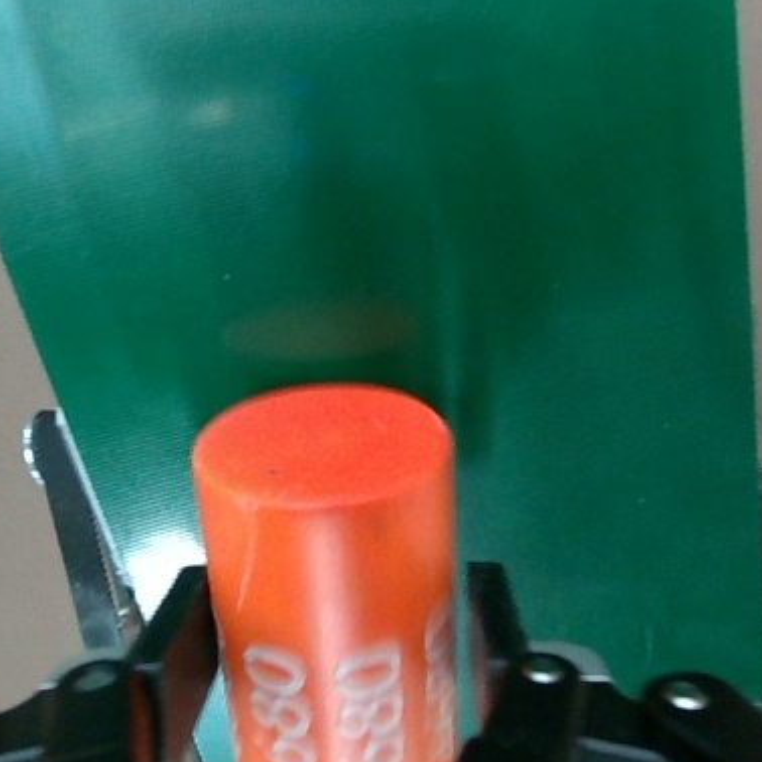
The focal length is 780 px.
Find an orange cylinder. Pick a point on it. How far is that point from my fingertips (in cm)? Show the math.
Where the fingertips would meet: at (344, 604), depth ≈ 16.4 cm
Orange cylinder: at (327, 502), depth ≈ 12.1 cm
Ahead = object depth - fingertip depth = 12.1 - 16.4 = -4.3 cm
Right of the fingertips ≈ 0.0 cm
Down from the fingertips ≈ -3.2 cm
Total distance = sqrt(ahead^2 + right^2 + down^2) = sqrt((-4.3)^2 + 0.0^2 + (-3.2)^2) = 5.4 cm
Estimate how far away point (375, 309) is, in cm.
16.2
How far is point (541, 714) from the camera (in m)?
0.103
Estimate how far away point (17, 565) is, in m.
0.254
